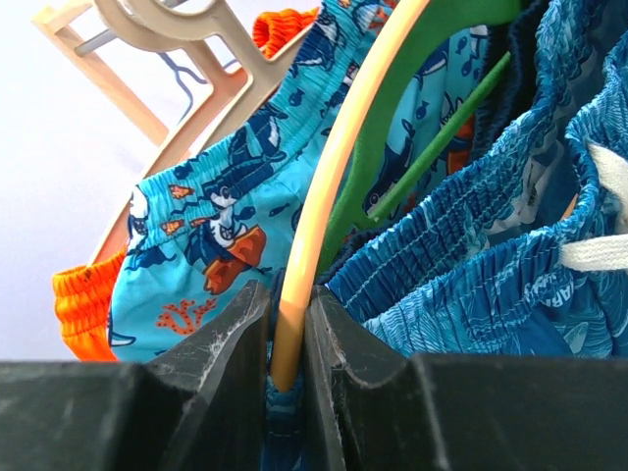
estimated depth of the spot at (218, 227)	28 cm
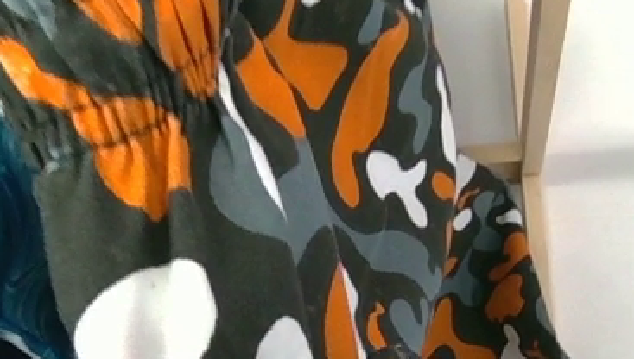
estimated depth of the spot at (308, 256)	12 cm
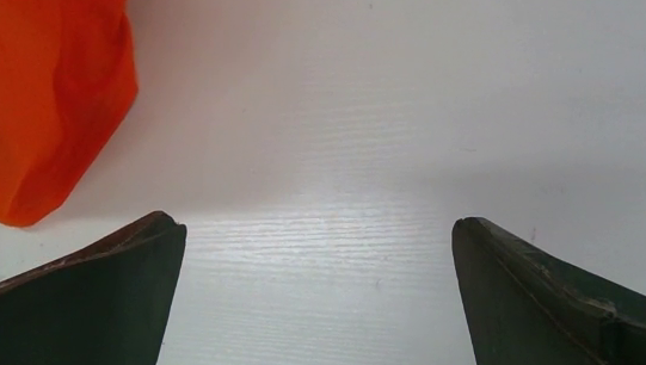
estimated depth of the spot at (318, 82)	36 cm
